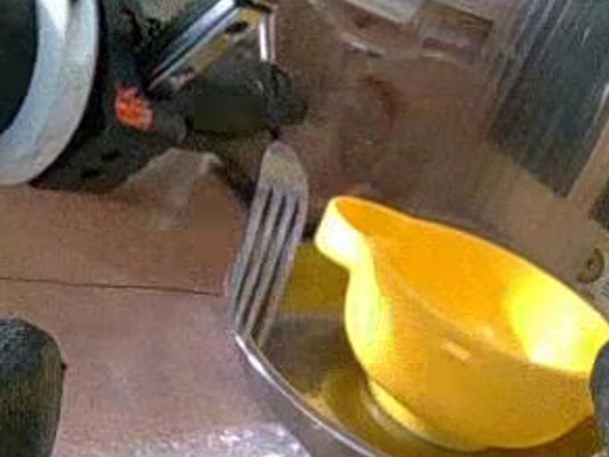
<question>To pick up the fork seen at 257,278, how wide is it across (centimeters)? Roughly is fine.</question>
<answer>approx. 2 centimeters</answer>
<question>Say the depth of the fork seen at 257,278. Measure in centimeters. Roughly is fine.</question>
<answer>approx. 31 centimeters</answer>
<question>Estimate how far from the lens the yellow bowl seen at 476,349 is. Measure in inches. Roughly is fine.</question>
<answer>approx. 11 inches</answer>
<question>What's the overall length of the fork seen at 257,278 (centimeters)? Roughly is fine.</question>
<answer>approx. 7 centimeters</answer>
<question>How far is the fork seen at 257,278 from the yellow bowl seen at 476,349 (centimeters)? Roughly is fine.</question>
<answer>approx. 9 centimeters</answer>
